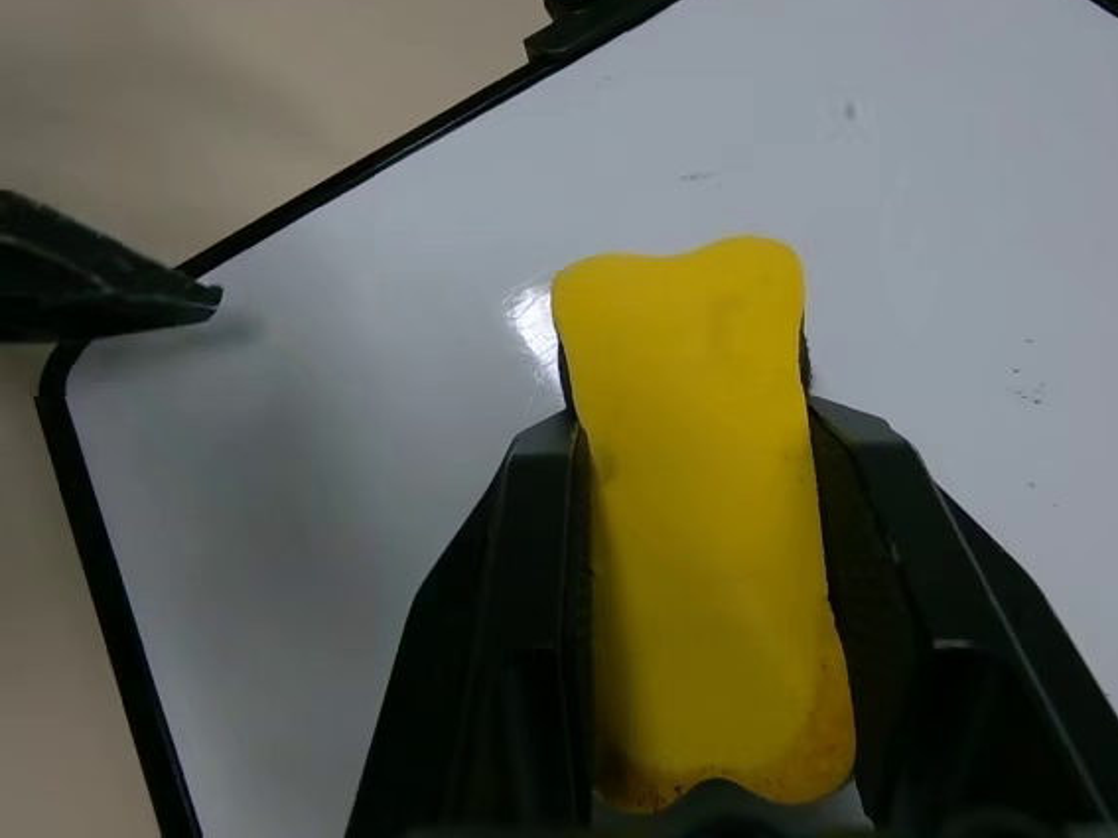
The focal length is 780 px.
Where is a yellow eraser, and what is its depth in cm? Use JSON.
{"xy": [716, 649], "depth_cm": 8.1}
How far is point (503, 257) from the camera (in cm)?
13.3
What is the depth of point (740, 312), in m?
0.097
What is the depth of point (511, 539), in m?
0.070
